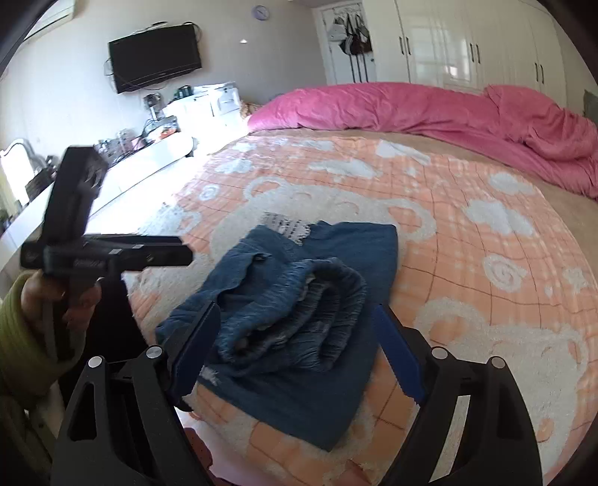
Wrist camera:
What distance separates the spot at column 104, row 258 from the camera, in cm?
11.3 cm
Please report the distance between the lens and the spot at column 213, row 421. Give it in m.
0.151 m
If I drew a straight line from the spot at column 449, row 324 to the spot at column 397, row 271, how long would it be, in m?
0.085 m
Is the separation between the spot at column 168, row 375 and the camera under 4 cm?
no
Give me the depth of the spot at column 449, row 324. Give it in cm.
16.9 cm
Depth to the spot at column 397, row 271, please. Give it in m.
0.236 m
